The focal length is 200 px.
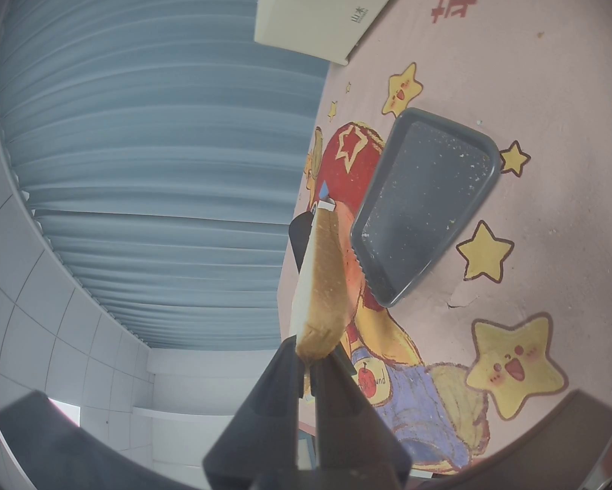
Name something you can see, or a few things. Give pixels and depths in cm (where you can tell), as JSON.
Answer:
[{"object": "bread", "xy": [318, 291]}, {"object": "bare plate", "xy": [421, 203], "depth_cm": 13.3}]

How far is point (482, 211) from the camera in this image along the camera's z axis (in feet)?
0.298

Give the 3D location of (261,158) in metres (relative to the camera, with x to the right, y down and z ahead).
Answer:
(-0.232, -0.443, 0.941)

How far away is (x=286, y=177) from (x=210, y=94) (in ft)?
1.869

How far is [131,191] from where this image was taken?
2.935ft

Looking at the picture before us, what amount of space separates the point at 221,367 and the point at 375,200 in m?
3.898

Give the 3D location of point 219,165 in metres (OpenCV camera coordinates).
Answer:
(-0.462, -0.419, 0.949)

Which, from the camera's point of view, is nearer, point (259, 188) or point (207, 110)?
point (207, 110)

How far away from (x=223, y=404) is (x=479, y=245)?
4062 millimetres

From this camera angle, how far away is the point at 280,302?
0.848 metres

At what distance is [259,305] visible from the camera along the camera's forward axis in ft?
6.710

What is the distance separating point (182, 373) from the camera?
276.7 centimetres

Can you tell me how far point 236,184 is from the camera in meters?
1.010

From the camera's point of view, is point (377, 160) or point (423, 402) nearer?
point (423, 402)

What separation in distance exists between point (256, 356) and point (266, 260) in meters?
2.619

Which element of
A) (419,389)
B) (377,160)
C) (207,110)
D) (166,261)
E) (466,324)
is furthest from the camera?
(166,261)

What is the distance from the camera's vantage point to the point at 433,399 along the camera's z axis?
110 mm

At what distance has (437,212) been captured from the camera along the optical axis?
120 millimetres
